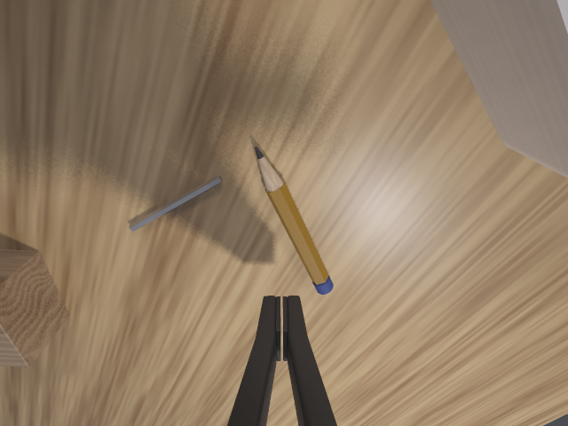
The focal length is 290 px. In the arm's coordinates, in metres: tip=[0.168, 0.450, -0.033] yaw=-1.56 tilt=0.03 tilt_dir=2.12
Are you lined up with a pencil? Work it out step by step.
Pencil: pixel (295, 225)
Going straight down, the gripper lands at: (283, 269)
Offset right in the image: about 0.006 m
Offset up in the image: about 0.034 m
Image right, in the arm's axes = (cos(yaw), sin(yaw)) = (cos(-1.56), sin(-1.56)) = (0.011, -1.000)
Image up, in the arm's axes = (-sin(yaw), cos(yaw)) = (1.000, 0.011)
Move = offset right * image right + offset up * image up = 0.006 * (0.011, -1.000) + 0.034 * (1.000, 0.011) = (0.034, -0.006) m
Goal = tip + move = (0.168, 0.450) + (0.034, -0.006) = (0.202, 0.444) m
Length of the move = sqrt(0.034^2 + (-0.006)^2) = 0.035 m
Lined up (within 0.02 m)? 0.035 >= 0.02, so no
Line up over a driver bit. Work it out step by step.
Driver bit: pixel (177, 202)
Going straight down, the gripper lands at: (283, 269)
Offset right in the image: about -0.048 m
Offset up in the image: about 0.043 m
Image right, in the arm's axes = (cos(yaw), sin(yaw)) = (cos(-1.56), sin(-1.56)) = (0.011, -1.000)
Image up, in the arm's axes = (-sin(yaw), cos(yaw)) = (1.000, 0.011)
Move = offset right * image right + offset up * image up = -0.048 * (0.011, -1.000) + 0.043 * (1.000, 0.011) = (0.042, 0.048) m
Goal = tip + move = (0.168, 0.450) + (0.042, 0.048) = (0.210, 0.498) m
Length of the move = sqrt(0.042^2 + 0.048^2) = 0.064 m
Already lined up (within 0.02 m)? 0.064 >= 0.02, so no
